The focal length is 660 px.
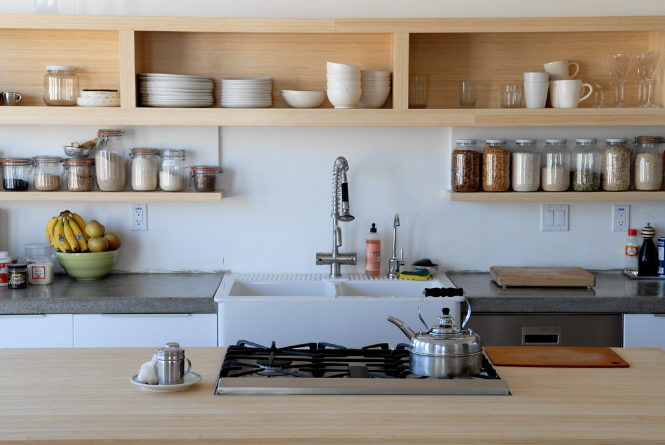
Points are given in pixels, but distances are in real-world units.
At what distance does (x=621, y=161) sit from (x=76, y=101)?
2471mm

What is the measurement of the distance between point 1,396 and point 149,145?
1.77 metres

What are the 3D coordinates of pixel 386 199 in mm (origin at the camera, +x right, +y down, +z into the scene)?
(264, -114, 3189)

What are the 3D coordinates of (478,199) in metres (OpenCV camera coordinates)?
(0.66, -0.11, 2.96)

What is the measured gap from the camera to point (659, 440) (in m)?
1.32

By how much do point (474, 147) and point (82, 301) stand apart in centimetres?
186

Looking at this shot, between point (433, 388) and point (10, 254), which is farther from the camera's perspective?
point (10, 254)

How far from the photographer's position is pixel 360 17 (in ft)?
9.93

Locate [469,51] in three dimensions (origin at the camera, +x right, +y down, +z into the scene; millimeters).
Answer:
(647, -804, 3088)

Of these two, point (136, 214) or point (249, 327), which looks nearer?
point (249, 327)

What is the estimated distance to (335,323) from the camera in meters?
2.67

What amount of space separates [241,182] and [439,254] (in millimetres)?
1026

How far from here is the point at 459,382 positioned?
5.23 feet

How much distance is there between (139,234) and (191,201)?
1.05 feet

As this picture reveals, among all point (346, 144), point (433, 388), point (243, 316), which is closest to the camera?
point (433, 388)

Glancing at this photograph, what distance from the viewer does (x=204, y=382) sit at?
1.65 m

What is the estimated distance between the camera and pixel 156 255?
3.19 metres

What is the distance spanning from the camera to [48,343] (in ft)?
8.79

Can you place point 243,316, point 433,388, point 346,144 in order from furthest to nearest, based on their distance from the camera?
point 346,144
point 243,316
point 433,388

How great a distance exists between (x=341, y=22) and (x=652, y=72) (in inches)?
55.2

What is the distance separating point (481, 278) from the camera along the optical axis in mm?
3096

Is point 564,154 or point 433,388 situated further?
point 564,154

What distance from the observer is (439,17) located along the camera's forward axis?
9.53 ft
